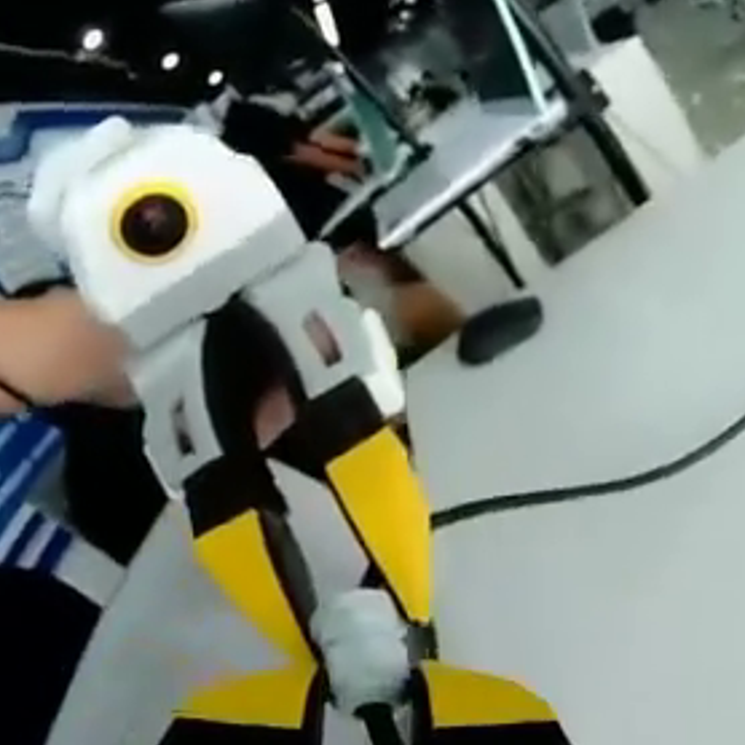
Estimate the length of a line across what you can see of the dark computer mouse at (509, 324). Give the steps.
True size ≈ 9.2 cm
Edges: (458, 350), (542, 308)
Apparent size = √((542 − 458)² + (350 − 308)²) = 94 px
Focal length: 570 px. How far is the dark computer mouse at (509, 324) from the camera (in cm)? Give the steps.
Depth = focal length × true size ÷ apparent size = 570 × 9.2 ÷ 94 = 55.8 cm
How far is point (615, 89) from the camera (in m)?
1.556
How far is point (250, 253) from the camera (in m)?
0.183
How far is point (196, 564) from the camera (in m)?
0.328
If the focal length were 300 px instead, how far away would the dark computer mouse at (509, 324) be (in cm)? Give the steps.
Depth = focal length × true size ÷ apparent size = 300 × 9.2 ÷ 94 = 29.4 cm
